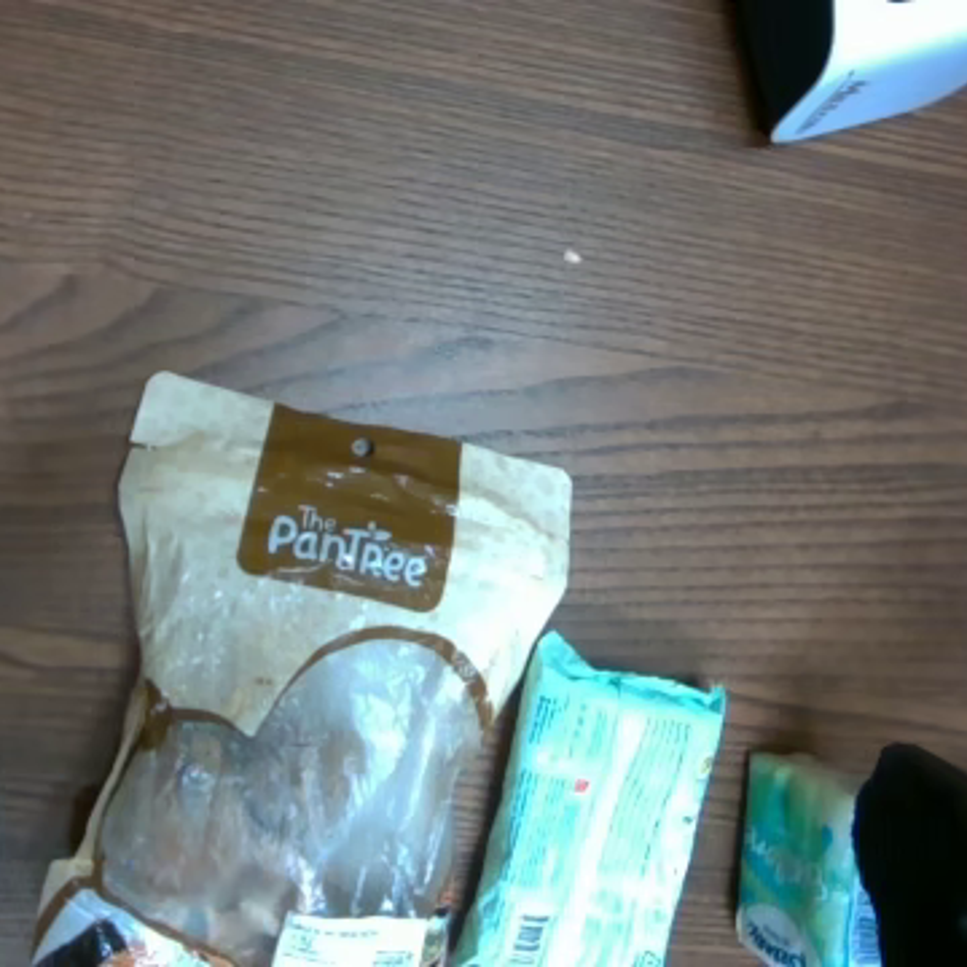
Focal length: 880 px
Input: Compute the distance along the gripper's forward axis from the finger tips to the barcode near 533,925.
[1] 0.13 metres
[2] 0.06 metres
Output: [1]
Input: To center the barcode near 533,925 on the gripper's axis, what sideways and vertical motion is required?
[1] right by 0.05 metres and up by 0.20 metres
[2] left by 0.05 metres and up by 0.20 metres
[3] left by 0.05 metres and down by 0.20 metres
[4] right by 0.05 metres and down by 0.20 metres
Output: [4]
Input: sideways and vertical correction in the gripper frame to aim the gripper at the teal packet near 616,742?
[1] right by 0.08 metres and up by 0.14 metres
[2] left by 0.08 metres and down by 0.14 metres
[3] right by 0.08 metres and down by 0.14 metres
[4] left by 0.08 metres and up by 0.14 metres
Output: [3]
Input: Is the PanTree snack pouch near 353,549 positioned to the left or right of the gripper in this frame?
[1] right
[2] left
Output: [2]
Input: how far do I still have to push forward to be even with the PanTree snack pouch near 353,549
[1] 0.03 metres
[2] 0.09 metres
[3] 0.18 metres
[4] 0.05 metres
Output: [3]
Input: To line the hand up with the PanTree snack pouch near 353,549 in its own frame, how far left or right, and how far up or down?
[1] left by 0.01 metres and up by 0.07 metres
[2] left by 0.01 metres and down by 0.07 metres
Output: [2]
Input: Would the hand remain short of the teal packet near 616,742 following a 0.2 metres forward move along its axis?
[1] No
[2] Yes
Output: [1]
